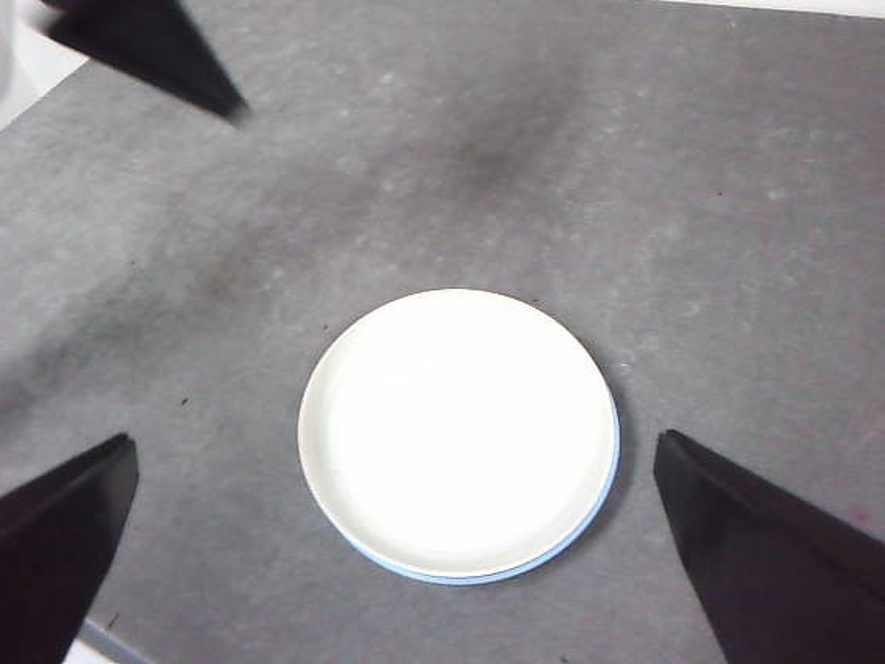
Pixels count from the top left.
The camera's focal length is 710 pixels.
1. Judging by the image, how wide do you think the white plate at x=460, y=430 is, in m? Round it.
around 0.20m
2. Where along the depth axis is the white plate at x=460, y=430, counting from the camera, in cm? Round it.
around 48cm
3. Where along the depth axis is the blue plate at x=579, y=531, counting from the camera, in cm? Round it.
around 41cm
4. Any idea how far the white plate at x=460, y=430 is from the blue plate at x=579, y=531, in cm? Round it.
around 10cm
